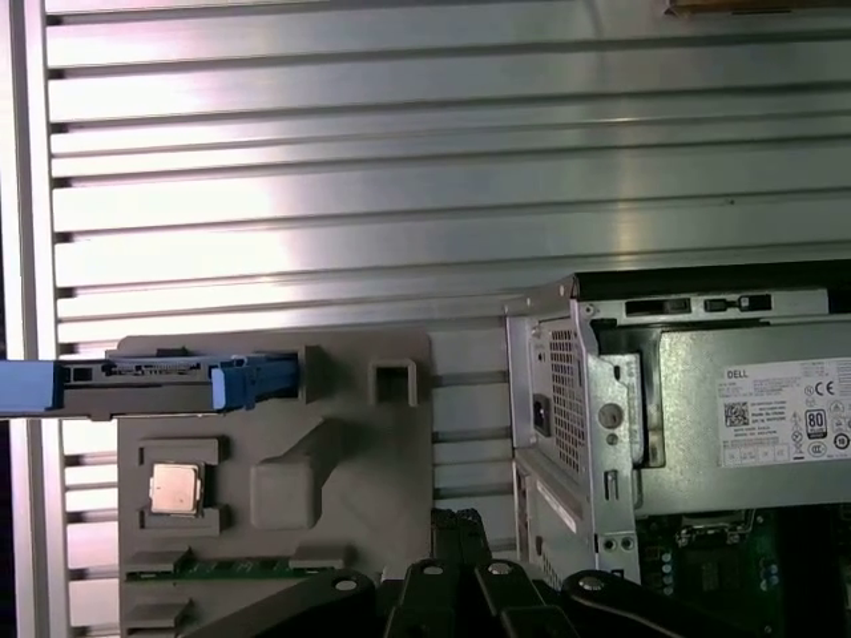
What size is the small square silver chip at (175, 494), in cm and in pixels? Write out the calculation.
Real size ≈ 3.4 cm
Edge pixels: (175, 464), (175, 515)
Size in the image = 515 - 464 = 51 px
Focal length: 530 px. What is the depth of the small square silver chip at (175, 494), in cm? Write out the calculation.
Depth = focal length × real size / size in the image = 530 × 3.4 / 51 = 35.3 cm
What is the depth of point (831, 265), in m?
0.209
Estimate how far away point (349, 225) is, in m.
0.377
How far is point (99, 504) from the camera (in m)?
0.366
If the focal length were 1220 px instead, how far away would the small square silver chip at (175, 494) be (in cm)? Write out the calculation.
Depth = focal length × real size / size in the image = 1220 × 3.4 / 51 = 81.3 cm
